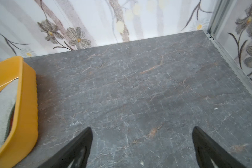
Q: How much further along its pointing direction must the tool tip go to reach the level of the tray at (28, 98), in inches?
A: Depth-wise, along the approach, the tray at (28, 98) lies in front of the fingers by 5.7 inches.
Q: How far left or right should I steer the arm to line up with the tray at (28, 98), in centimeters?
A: Lining my fingers up with the tray at (28, 98) takes a sideways move of 30.1 centimeters to the left.
